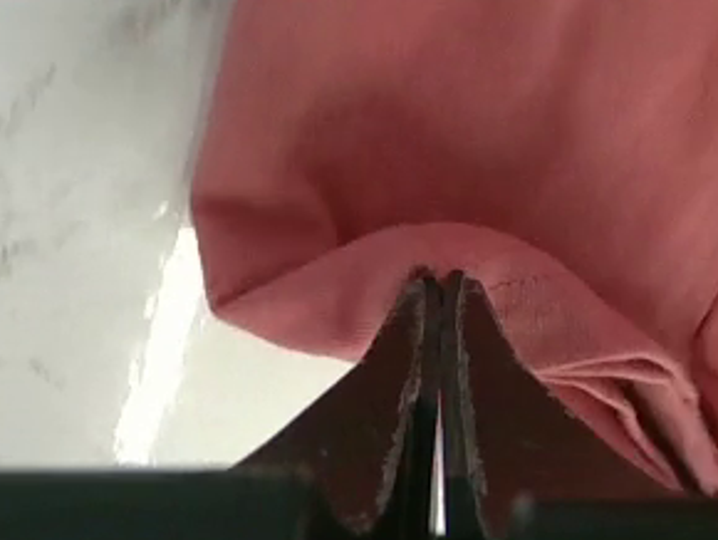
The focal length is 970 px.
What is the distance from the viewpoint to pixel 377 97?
0.169 metres

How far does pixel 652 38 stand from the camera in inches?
6.84

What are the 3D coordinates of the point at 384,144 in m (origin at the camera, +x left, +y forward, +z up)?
(-0.005, 0.175, 0.023)

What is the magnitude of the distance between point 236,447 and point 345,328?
75mm

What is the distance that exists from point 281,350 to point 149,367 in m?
0.027

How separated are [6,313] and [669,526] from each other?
0.169m

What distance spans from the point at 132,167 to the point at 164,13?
30mm

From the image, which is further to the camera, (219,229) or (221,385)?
(221,385)

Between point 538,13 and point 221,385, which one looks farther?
point 221,385

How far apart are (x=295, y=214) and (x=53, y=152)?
0.043 metres

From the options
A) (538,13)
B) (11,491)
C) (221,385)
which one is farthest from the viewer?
(221,385)

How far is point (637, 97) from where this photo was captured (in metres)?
0.181

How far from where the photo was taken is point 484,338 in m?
0.120

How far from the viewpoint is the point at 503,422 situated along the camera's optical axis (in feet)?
0.308

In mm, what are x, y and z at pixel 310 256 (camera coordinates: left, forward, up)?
(8, 180, 3)

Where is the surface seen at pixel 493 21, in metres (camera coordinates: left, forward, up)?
(-0.024, 0.165, 0.043)

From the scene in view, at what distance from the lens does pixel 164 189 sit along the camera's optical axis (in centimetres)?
17.5

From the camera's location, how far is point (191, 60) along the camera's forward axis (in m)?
0.159

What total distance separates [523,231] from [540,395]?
0.317ft

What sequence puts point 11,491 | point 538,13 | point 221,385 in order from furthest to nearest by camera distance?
point 221,385 → point 538,13 → point 11,491

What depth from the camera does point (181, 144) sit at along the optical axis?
0.557 ft

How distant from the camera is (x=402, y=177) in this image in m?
0.180
